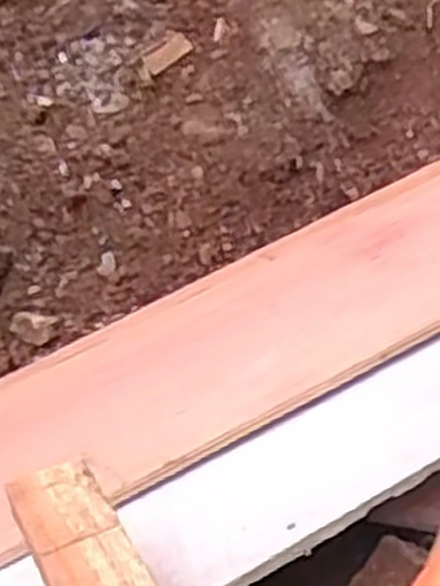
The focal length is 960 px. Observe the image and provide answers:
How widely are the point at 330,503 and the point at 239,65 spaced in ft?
2.110

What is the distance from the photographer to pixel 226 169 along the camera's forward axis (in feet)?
3.763

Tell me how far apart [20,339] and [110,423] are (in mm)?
233

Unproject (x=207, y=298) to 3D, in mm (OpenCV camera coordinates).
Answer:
(-13, 7, 1059)

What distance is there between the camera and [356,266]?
993 mm

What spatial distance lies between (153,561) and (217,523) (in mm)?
57

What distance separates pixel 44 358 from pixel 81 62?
1.227 feet

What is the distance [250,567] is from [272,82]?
66.6cm

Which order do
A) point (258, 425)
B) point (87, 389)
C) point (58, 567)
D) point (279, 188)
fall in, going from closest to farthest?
point (58, 567), point (258, 425), point (87, 389), point (279, 188)

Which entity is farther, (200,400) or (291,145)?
(291,145)

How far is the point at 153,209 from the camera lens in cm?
113.5

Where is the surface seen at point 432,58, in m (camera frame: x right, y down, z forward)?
(0.263, -0.286, 1.202)

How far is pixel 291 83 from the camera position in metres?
1.169

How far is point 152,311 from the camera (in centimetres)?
107.9

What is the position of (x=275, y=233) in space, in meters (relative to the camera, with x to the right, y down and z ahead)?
(0.067, -0.068, 1.149)

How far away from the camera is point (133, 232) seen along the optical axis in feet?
3.709

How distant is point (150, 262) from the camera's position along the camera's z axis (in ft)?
3.679

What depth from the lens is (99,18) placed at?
1.244 metres

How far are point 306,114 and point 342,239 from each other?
0.585 feet

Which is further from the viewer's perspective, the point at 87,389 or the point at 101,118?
the point at 101,118

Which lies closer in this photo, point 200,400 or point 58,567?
point 58,567

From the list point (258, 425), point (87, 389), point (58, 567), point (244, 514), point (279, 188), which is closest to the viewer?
point (58, 567)

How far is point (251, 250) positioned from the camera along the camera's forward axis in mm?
1138
